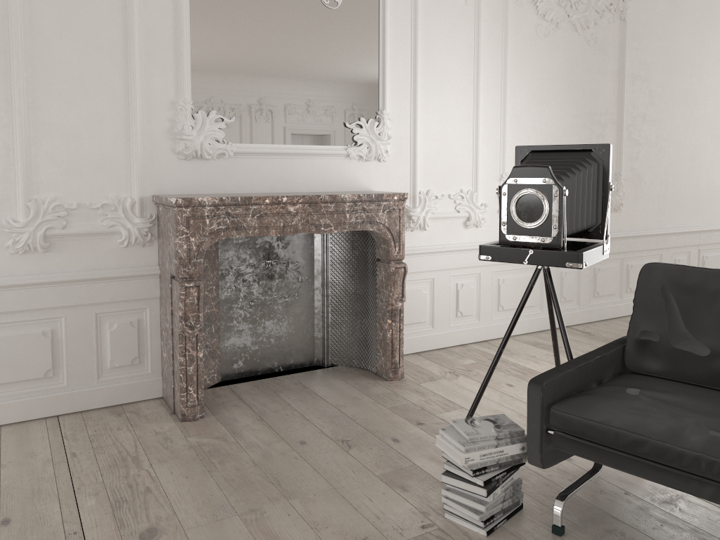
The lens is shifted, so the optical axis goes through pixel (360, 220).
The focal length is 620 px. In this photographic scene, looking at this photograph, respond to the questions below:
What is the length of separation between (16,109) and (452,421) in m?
2.73

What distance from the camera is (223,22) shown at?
152 inches

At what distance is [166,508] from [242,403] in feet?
3.83

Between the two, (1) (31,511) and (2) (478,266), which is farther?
(2) (478,266)

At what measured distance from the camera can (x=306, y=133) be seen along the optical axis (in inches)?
165

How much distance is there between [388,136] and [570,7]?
2.17 m

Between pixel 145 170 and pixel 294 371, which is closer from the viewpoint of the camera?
pixel 145 170

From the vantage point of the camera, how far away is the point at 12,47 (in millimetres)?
3285

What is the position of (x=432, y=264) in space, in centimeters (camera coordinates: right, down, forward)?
(56, 33, 474)

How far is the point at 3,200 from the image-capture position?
333 cm

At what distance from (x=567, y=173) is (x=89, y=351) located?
2.81 metres

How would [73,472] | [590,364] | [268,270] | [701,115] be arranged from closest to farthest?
[590,364] < [73,472] < [268,270] < [701,115]

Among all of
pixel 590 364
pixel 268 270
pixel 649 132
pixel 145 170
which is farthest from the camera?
pixel 649 132

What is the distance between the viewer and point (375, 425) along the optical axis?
338cm

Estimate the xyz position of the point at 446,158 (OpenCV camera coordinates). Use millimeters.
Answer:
(661, -473, 4767)

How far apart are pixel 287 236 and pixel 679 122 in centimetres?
427

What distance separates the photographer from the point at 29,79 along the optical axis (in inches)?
132

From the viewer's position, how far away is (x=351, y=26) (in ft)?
14.1

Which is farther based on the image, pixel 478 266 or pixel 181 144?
pixel 478 266

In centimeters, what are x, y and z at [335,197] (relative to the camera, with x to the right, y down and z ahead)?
(-15, -14, 377)

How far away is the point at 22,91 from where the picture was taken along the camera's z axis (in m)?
3.31

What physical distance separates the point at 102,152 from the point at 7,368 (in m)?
1.28

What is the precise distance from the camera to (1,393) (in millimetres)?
3379
